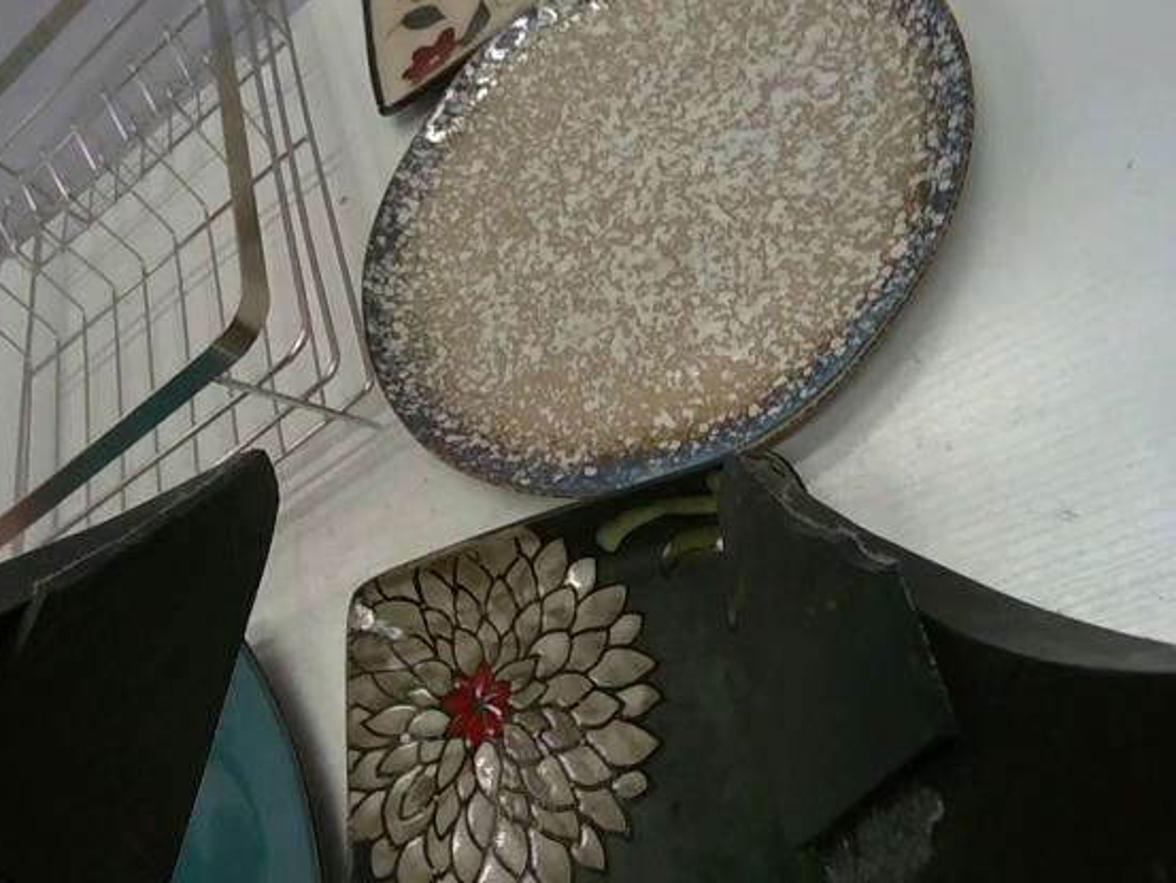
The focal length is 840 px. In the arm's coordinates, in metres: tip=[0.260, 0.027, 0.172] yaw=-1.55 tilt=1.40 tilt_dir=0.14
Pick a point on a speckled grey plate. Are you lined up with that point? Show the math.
Speckled grey plate: pixel (673, 201)
Going straight down, the gripper lands at: (778, 625)
Error right in the picture ≈ -0.019 m
Error up in the picture ≈ 0.174 m
Picture right, in the arm's axes = (cos(yaw), sin(yaw)) = (cos(-1.55), sin(-1.55)) = (0.021, -1.000)
Picture up, in the arm's axes = (-sin(yaw), cos(yaw)) = (1.000, 0.021)
Move = error right · picture right + error up · picture up = -0.019 · (0.021, -1.000) + 0.174 · (1.000, 0.021) = (0.174, 0.023) m
Target = tip + move = (0.260, 0.027) + (0.174, 0.023) = (0.434, 0.050) m
Length of the move = √(0.174² + 0.023²) = 0.176 m
Lined up (within 0.02 m)? 0.176 ≥ 0.02, so no
